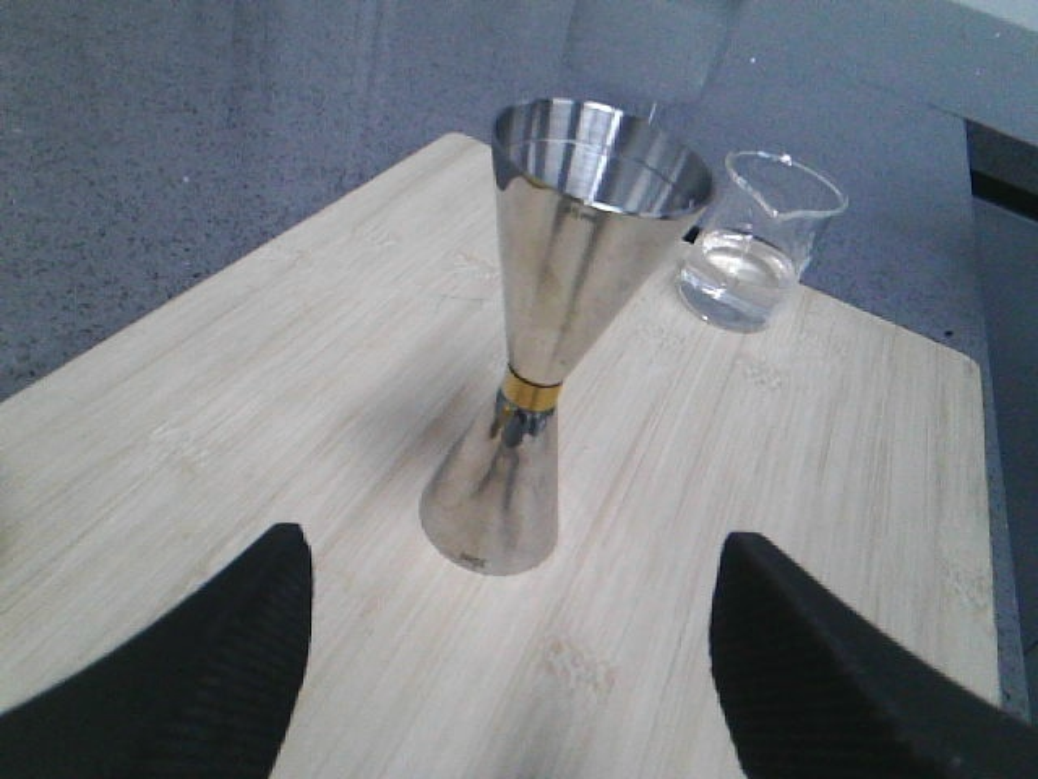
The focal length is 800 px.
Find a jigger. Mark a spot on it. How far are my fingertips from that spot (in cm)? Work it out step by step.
Where the fingertips would meet: pixel (517, 584), depth ~ 11.6 cm
Jigger: pixel (586, 223), depth ~ 14.8 cm
Forward = object depth - fingertip depth = 14.8 - 11.6 = 3.2 cm
Right of the fingertips ~ 1.3 cm
Down from the fingertips ~ -5.8 cm
Straight-line distance = sqrt(forward**2 + right**2 + down**2) = sqrt(3.2**2 + 1.3**2 + (-5.8)**2) = 6.8 cm
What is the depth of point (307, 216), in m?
0.359
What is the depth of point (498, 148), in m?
0.156
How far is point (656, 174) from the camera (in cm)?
17.7
